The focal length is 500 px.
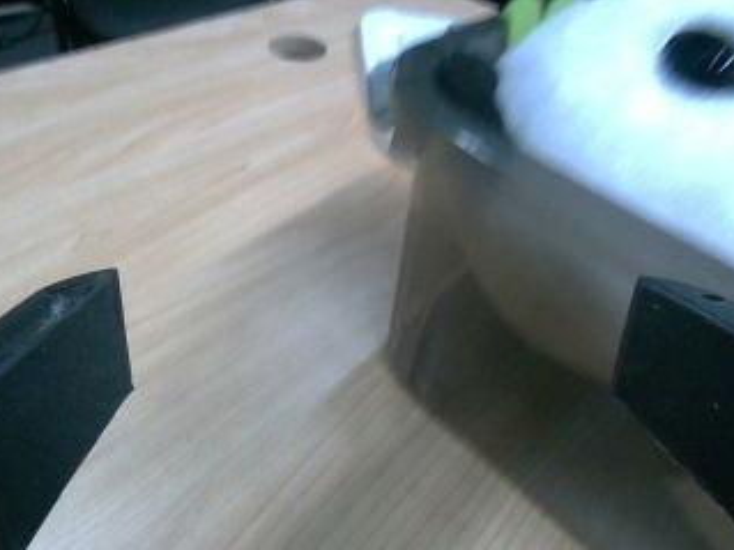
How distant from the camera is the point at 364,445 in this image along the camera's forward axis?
0.646ft

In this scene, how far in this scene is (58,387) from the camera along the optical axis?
0.221 ft

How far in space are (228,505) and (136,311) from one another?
98mm

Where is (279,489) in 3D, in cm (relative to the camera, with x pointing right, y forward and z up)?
(-3.2, 18.0, -7.8)

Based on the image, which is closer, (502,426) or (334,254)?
(502,426)

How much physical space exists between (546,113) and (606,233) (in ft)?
0.122

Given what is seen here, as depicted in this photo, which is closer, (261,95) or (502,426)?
(502,426)

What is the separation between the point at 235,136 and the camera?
322 mm

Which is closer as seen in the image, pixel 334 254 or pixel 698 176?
pixel 698 176

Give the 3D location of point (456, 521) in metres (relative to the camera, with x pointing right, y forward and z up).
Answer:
(0.032, 0.184, -0.089)

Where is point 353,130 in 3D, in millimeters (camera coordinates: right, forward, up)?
(-10, 348, 101)

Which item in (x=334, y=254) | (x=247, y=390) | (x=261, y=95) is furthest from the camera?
(x=261, y=95)

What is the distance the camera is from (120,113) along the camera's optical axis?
322mm

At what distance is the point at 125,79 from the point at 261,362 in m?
0.264

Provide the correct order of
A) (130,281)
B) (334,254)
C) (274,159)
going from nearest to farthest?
(130,281) < (334,254) < (274,159)

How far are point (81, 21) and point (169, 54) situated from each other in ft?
2.000

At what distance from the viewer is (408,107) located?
13.2 centimetres

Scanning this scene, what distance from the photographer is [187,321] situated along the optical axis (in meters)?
0.222

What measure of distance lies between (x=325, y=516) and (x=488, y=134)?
0.138 m

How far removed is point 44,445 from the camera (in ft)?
0.211

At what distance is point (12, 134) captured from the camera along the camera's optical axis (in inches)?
11.45

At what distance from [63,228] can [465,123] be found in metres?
0.217

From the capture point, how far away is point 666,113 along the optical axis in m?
0.125
